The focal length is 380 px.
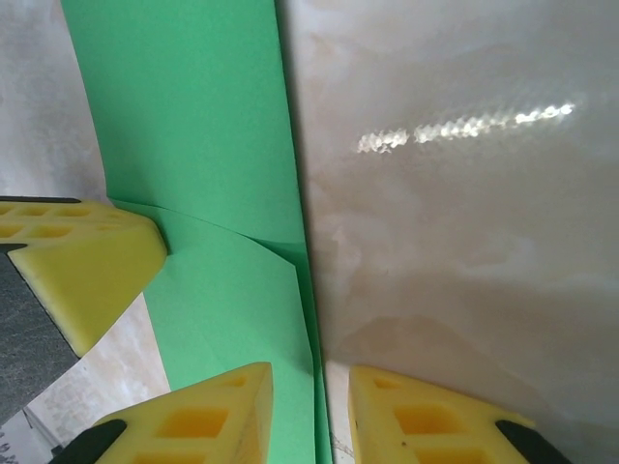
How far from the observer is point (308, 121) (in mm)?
77

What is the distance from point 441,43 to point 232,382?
7.3 cm

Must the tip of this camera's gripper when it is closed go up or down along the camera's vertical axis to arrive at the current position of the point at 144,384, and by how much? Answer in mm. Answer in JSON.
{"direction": "down", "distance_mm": 39}

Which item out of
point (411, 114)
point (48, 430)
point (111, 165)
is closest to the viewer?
point (411, 114)

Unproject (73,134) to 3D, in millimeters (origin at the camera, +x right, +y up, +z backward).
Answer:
(-93, 40, -148)

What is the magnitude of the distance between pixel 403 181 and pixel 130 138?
95 mm

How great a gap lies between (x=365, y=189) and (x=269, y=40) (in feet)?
0.12

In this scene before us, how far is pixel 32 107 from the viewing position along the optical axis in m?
0.17

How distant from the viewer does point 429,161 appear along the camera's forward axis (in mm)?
64

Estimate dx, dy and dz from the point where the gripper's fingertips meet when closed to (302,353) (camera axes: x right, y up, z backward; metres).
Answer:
(-0.003, 0.005, -0.007)

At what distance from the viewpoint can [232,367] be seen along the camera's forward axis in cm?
12.7

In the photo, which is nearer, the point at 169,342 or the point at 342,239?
the point at 342,239

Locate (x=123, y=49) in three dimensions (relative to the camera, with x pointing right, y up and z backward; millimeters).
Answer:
(-53, 53, -108)

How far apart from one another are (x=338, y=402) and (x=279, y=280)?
0.116ft

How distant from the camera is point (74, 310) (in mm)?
94

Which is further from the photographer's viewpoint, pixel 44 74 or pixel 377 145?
pixel 44 74

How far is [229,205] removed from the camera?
99 millimetres

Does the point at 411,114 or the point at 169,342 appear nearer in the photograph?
the point at 411,114

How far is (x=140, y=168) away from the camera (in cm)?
12.3

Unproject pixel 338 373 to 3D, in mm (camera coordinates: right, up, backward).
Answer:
(7, -34, -95)

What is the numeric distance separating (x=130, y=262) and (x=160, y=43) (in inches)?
2.41

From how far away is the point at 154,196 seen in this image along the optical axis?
0.403 feet

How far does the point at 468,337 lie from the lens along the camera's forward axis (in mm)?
69

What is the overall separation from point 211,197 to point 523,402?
8.4 cm

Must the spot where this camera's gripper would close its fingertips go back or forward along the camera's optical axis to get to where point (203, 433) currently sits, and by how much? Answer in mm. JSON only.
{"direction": "back", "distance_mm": 22}

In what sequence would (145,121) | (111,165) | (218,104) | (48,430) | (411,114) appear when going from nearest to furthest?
(411,114)
(218,104)
(145,121)
(111,165)
(48,430)

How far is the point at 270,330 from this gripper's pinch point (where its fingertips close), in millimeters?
19
